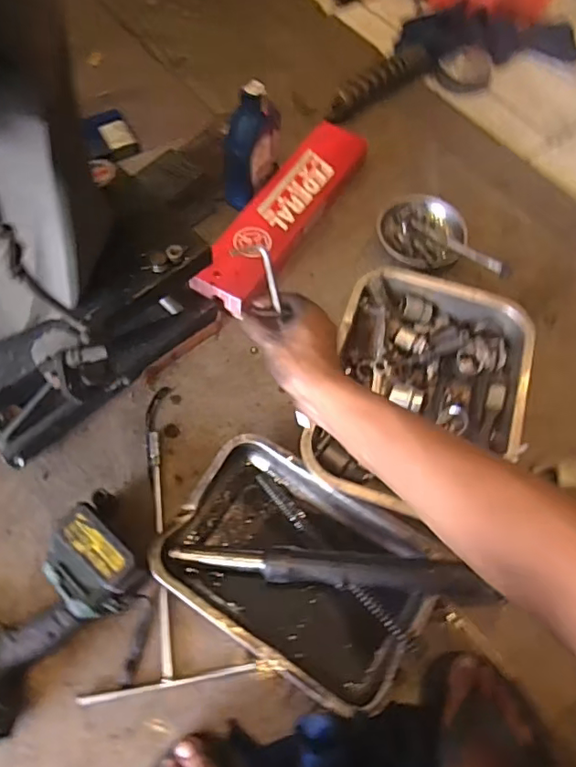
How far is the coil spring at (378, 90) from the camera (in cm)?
108.0
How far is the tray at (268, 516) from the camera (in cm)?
64.7
